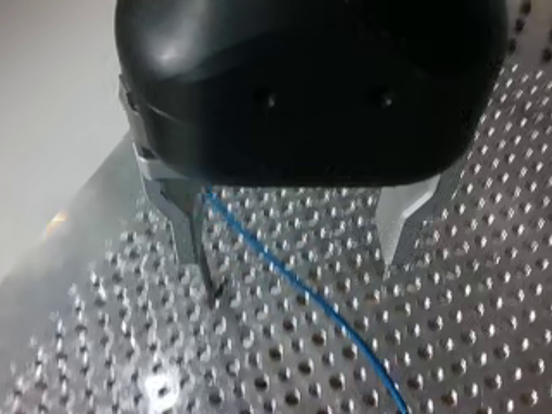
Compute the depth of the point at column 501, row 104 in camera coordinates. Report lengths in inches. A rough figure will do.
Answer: 17 in
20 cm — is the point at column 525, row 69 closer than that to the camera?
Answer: no
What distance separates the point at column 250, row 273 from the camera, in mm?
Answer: 354 mm
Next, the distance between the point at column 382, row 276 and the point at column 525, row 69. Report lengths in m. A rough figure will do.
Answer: 0.24 m
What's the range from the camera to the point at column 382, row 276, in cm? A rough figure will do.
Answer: 35 cm
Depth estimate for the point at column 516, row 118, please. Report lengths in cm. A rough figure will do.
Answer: 43 cm
